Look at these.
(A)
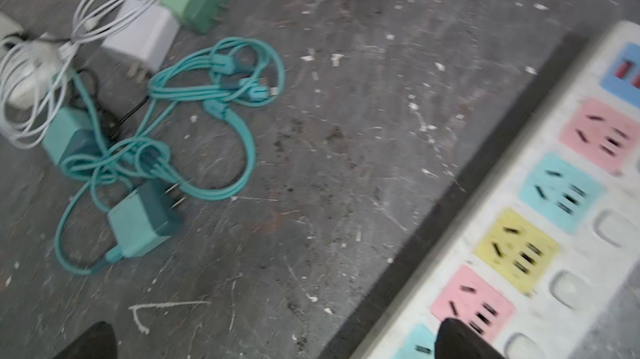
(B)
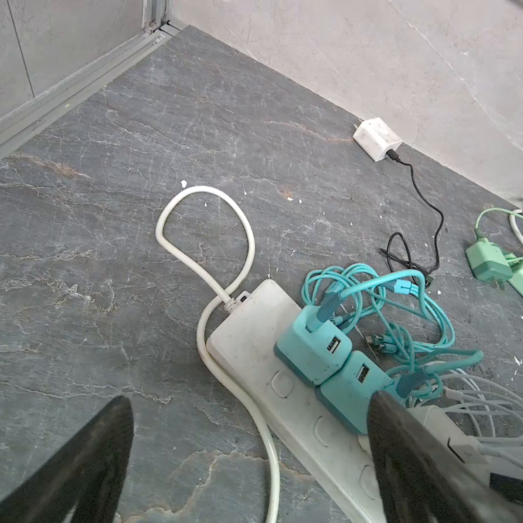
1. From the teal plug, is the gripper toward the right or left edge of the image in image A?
right
